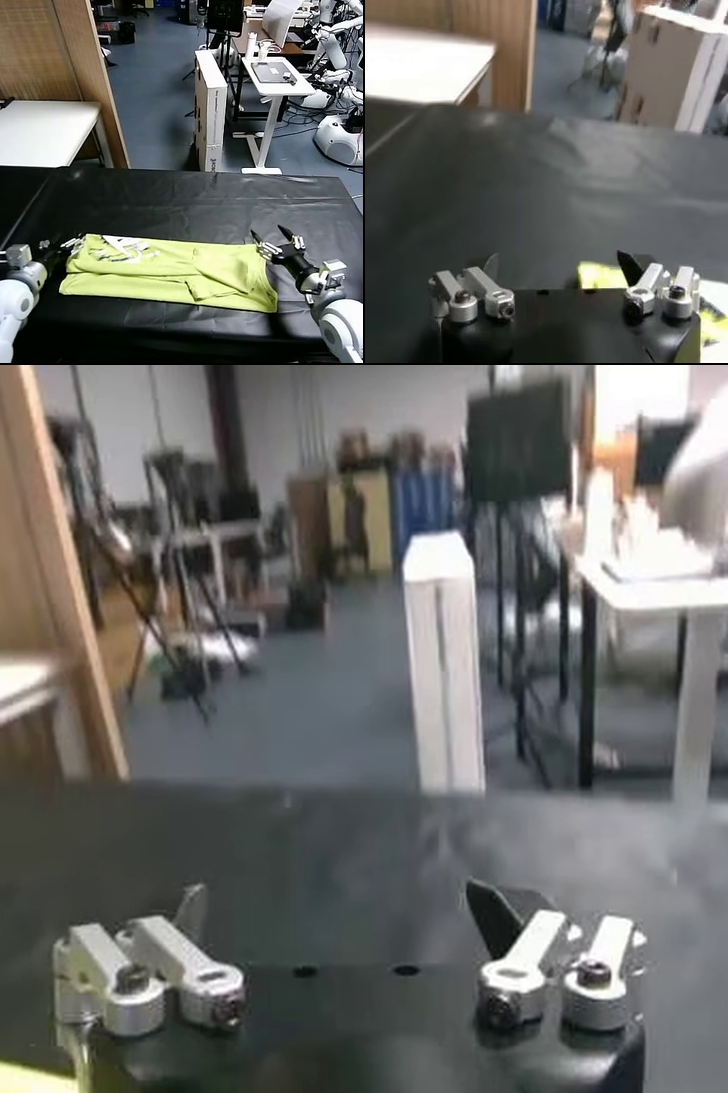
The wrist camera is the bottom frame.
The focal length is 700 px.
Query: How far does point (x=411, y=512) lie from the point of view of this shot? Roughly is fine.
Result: 613 centimetres.
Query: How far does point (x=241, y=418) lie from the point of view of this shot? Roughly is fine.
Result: 616 centimetres.
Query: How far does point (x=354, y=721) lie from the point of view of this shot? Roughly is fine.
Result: 334 centimetres.
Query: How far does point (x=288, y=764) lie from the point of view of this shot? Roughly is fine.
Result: 286 centimetres.
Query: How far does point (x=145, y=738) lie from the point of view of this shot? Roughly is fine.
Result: 318 centimetres.
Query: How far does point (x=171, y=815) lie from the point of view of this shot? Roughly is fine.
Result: 57 centimetres.
